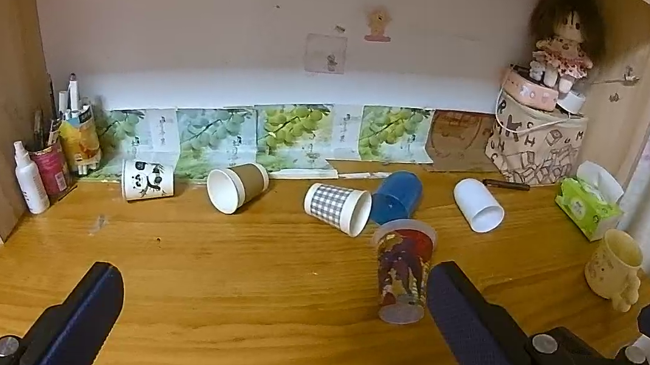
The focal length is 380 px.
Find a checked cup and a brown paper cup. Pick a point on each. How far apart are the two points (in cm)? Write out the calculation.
Checked cup: at (337, 208), depth ≈ 52.3 cm
Brown paper cup: at (236, 186), depth ≈ 55.5 cm
Difference in the image plane ≈ 14.7 cm
Depth difference = 55.5 − 52.3 = 3.2 cm
Total distance = √(difference in the image plane² + depth difference²) = √(14.7² + 3.2²) = 15.0 cm
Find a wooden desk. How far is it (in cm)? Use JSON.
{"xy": [208, 300], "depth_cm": 44.0}
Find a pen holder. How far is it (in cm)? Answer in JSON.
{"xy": [50, 160], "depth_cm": 57.0}
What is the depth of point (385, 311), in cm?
39.1
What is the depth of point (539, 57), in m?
0.582
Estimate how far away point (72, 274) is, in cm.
45.8
